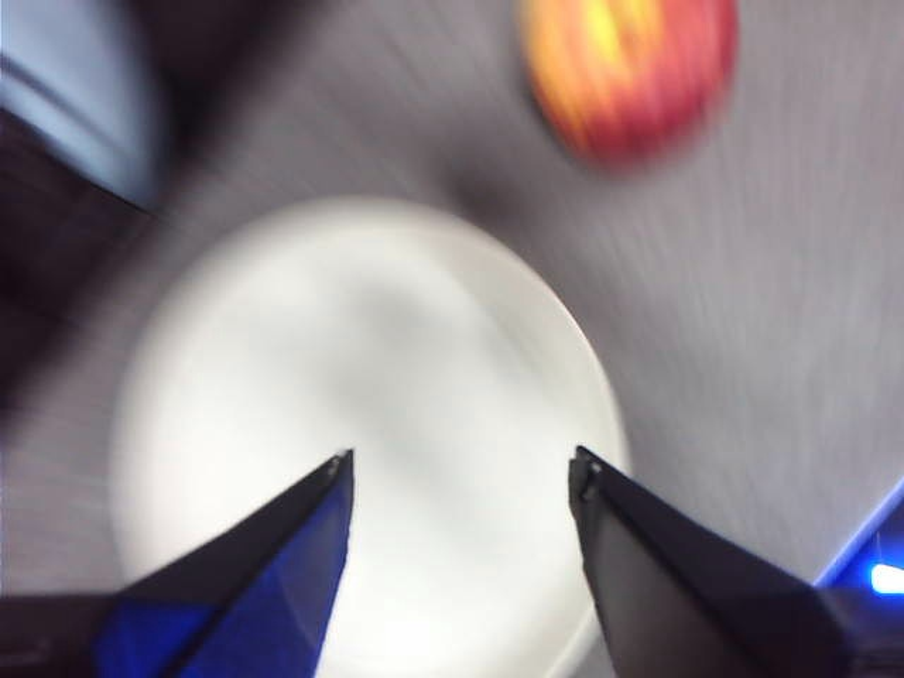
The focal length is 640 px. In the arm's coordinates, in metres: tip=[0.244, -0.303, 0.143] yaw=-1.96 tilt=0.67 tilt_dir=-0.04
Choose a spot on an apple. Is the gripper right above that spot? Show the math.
Apple: at (629, 65)
Spot straight below the gripper: (549, 489)
Error right in the picture ~ 0.041 m
Error up in the picture ~ 0.129 m
Picture right, in the arm's axes = (cos(yaw), sin(yaw)) = (cos(-1.96), sin(-1.96)) = (-0.379, -0.925)
Picture up, in the arm's axes = (-sin(yaw), cos(yaw)) = (0.925, -0.379)
Move = error right * picture right + error up * picture up = 0.041 * (-0.379, -0.925) + 0.129 * (0.925, -0.379) = (0.104, -0.087) m
Goal = tip + move = (0.244, -0.303) + (0.104, -0.087) = (0.348, -0.390) m
Distance to move = sqrt(0.104**2 + (-0.087)**2) = 0.136 m
Lined up (within 0.02 m)? 0.136 >= 0.02, so no
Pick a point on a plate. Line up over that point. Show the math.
Plate: at (369, 424)
Spot straight below the gripper: (549, 489)
Error right in the picture ~ -0.076 m
Error up in the picture ~ 0.028 m
Picture right, in the arm's axes = (cos(yaw), sin(yaw)) = (cos(-1.96), sin(-1.96)) = (-0.379, -0.925)
Picture up, in the arm's axes = (-sin(yaw), cos(yaw)) = (0.925, -0.379)
Move = error right * picture right + error up * picture up = -0.076 * (-0.379, -0.925) + 0.028 * (0.925, -0.379) = (0.055, 0.060) m
Goal = tip + move = (0.244, -0.303) + (0.055, 0.060) = (0.299, -0.243) m
Distance to move = sqrt(0.055**2 + 0.060**2) = 0.081 m
Lined up before the move (within 0.02 m)? 0.081 >= 0.02, so no
